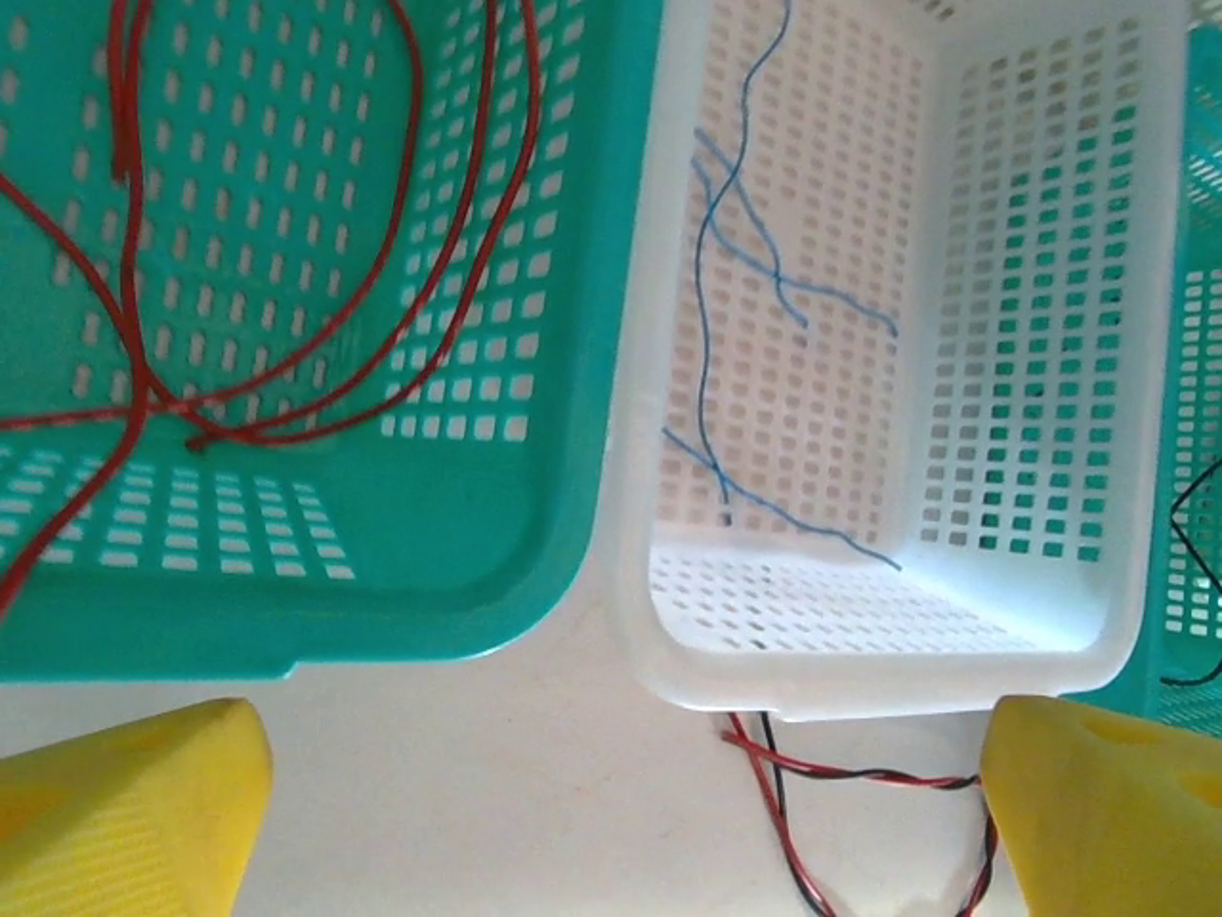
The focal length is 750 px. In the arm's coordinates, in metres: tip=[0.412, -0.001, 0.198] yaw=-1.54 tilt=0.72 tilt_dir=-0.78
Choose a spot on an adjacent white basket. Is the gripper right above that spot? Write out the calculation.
Adjacent white basket: pixel (965, 161)
Where the gripper would land: (430, 632)
Gap right in the image ≈ 0.303 m
Gap up in the image ≈ 0.191 m
Image right, in the arm's axes = (cos(yaw), sin(yaw)) = (cos(-1.54), sin(-1.54)) = (0.031, -1.000)
Image up, in the arm's axes = (-sin(yaw), cos(yaw)) = (1.000, 0.031)
Move = gap right * image right + gap up * image up = 0.303 * (0.031, -1.000) + 0.191 * (1.000, 0.031) = (0.200, -0.297) m
New position = tip + move = (0.412, -0.001) + (0.200, -0.297) = (0.612, -0.298) m
Distance to move = sqrt(0.200^2 + (-0.297)^2) = 0.358 m
Lined up (within 0.02 m)? 0.358 >= 0.02, so no
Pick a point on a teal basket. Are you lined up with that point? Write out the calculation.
Teal basket: pixel (417, 535)
Where the gripper would land: (430, 632)
Gap right in the image ≈ 0.007 m
Gap up in the image ≈ 0.019 m
Image right, in the arm's axes = (cos(yaw), sin(yaw)) = (cos(-1.54), sin(-1.54)) = (0.031, -1.000)
Image up, in the arm's axes = (-sin(yaw), cos(yaw)) = (1.000, 0.031)
Move = gap right * image right + gap up * image up = 0.007 * (0.031, -1.000) + 0.019 * (1.000, 0.031) = (0.019, -0.006) m
New position = tip + move = (0.412, -0.001) + (0.019, -0.006) = (0.431, -0.007) m
Distance to move = sqrt(0.019^2 + (-0.006)^2) = 0.01992 m
Lined up (within 0.02 m)? 0.01992 < 0.02, so yes
